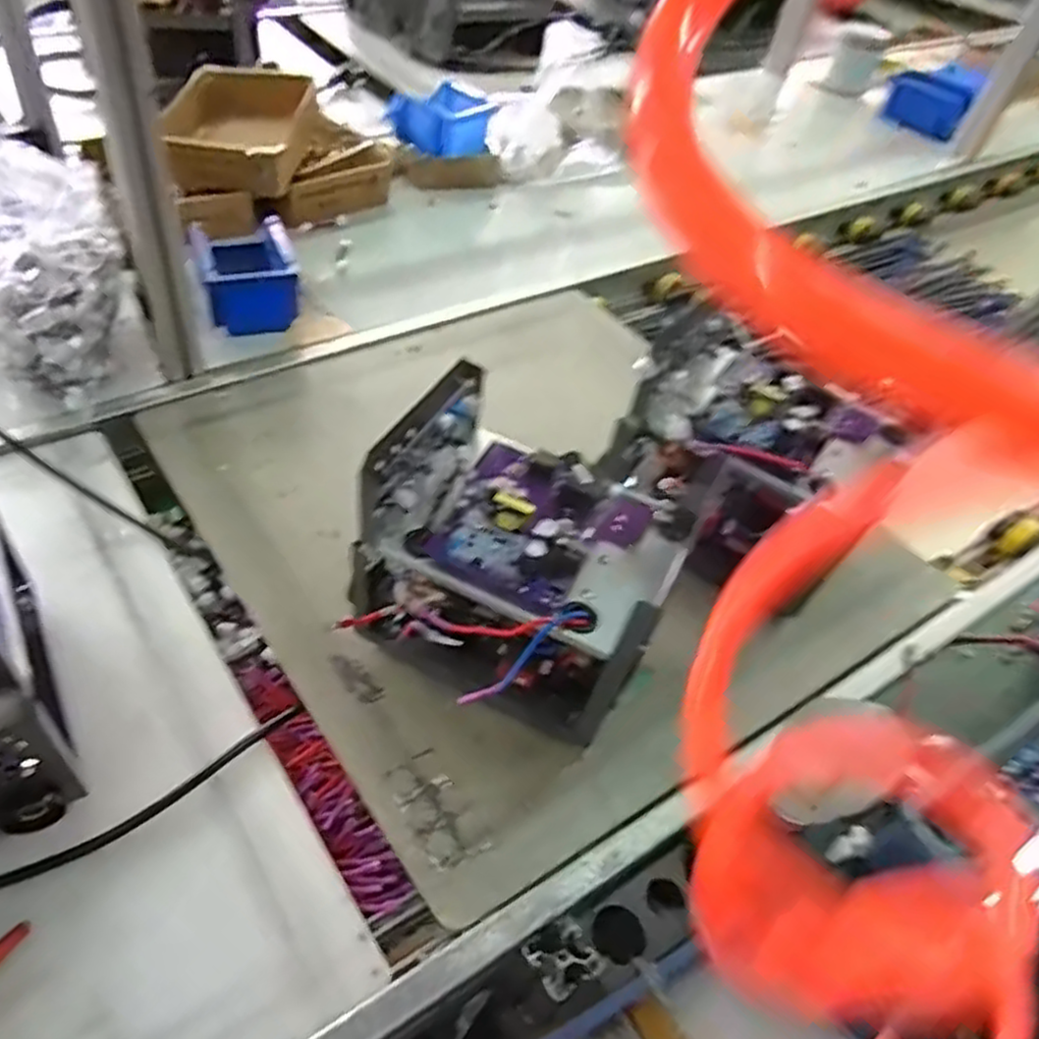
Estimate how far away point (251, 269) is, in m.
0.847
